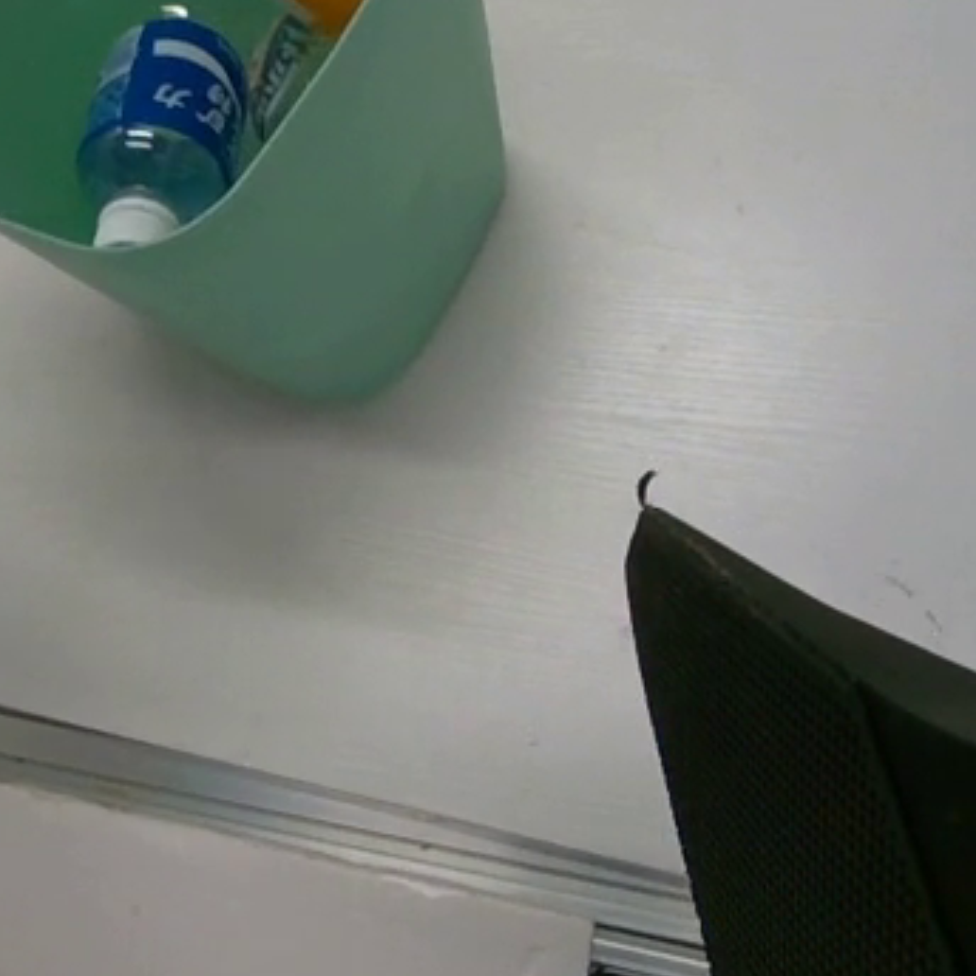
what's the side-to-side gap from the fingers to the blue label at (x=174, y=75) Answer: Estimate: 0.059 m left.
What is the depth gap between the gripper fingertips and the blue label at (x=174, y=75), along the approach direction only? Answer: Still 0.285 m.
